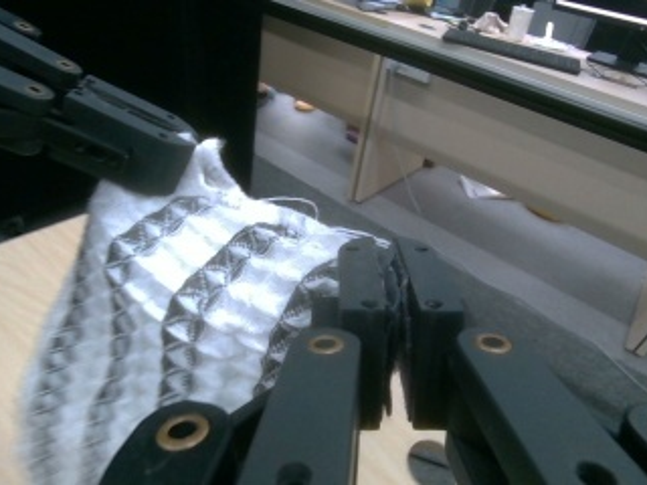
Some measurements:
1. Do you think the striped cloth at (185,302) or pixel (550,265) is closer to the camera?
Between pixel (550,265) and the striped cloth at (185,302), the nearer to the camera turns out to be the striped cloth at (185,302).
2. Do you think pixel (597,213) or pixel (435,180) is closer to the camera?
Between pixel (435,180) and pixel (597,213), the nearer to the camera turns out to be pixel (597,213).
3. Do you think pixel (366,148) or pixel (621,87) is closer to the camera?
Between pixel (621,87) and pixel (366,148), the nearer to the camera turns out to be pixel (621,87).
4. Do you think pixel (441,201) or pixel (459,152) is closer to the camera?
Between pixel (459,152) and pixel (441,201), the nearer to the camera turns out to be pixel (459,152).
5. Report the point-to-point distance between pixel (550,265) and the striped cloth at (185,302).
The Euclidean distance from pixel (550,265) to the striped cloth at (185,302) measures 6.3 ft.
6. From pixel (459,152), how far is pixel (366,148)?
Straight-line distance, pixel (459,152) to pixel (366,148): 1.3 ft.
